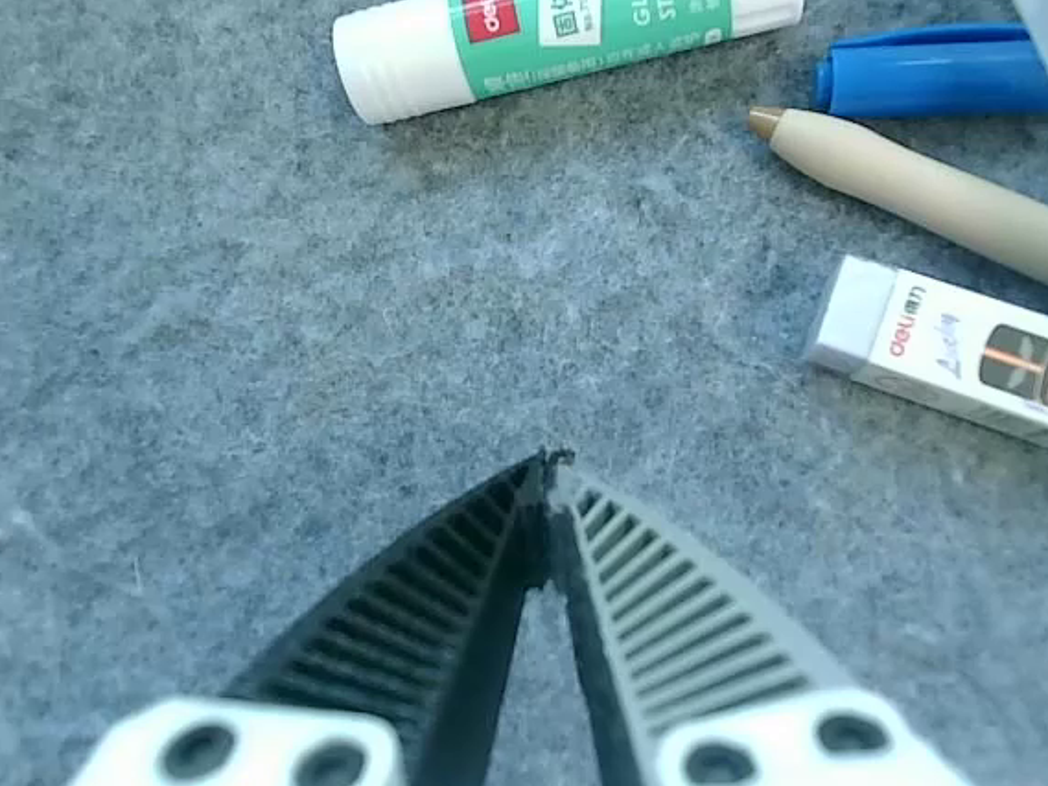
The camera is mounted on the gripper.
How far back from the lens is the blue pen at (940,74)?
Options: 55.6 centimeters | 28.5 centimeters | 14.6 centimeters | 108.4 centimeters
14.6 centimeters
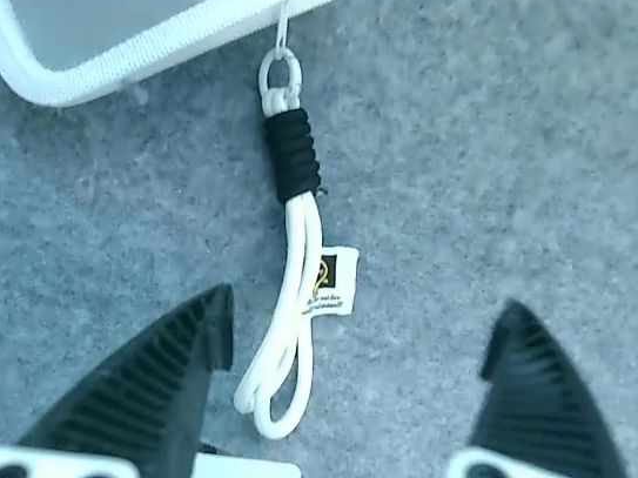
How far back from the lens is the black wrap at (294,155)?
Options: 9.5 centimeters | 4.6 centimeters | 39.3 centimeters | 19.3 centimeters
19.3 centimeters
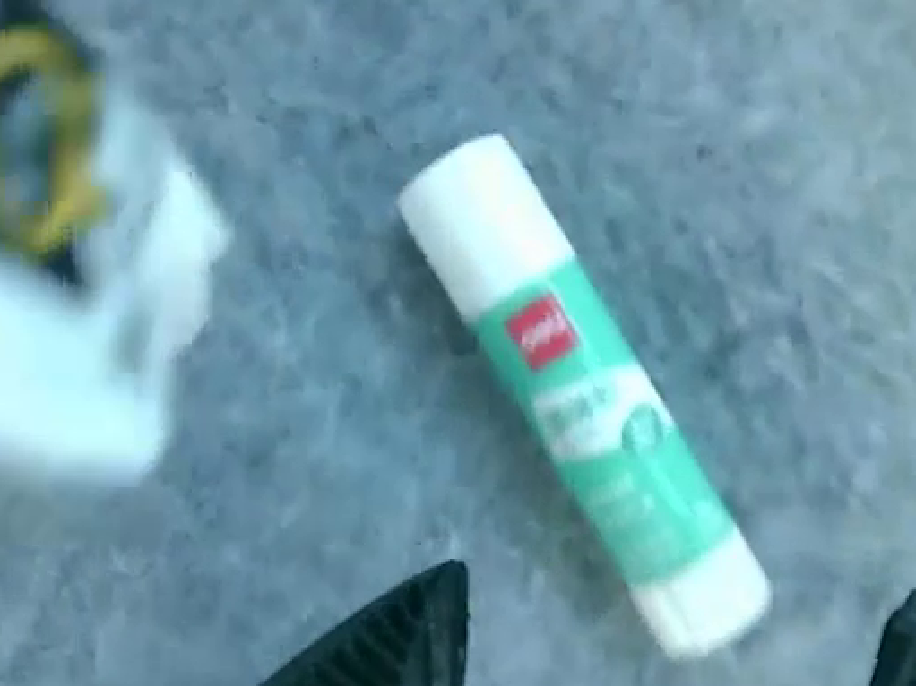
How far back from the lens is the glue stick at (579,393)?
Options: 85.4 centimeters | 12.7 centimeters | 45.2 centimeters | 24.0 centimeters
12.7 centimeters
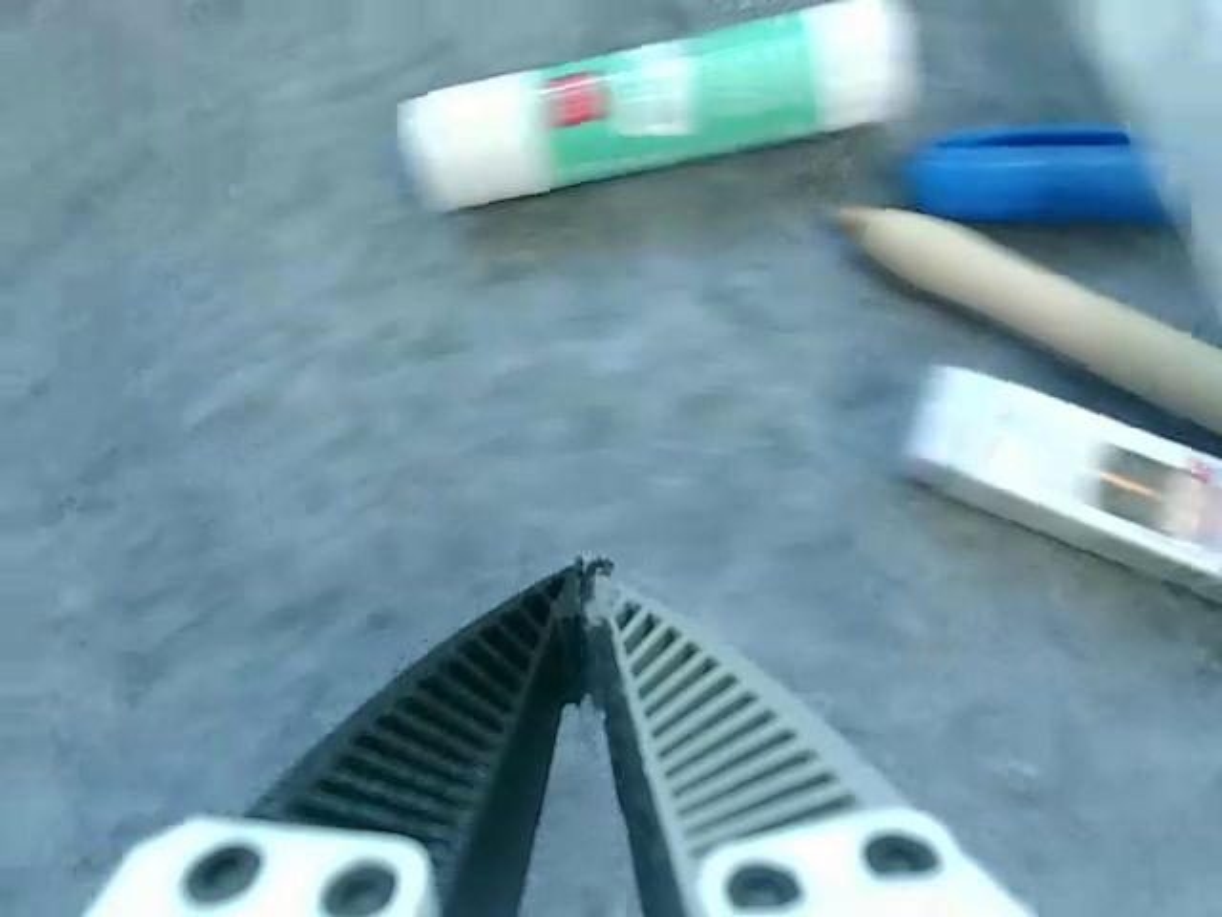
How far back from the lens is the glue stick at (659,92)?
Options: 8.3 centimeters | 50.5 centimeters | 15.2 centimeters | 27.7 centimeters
15.2 centimeters
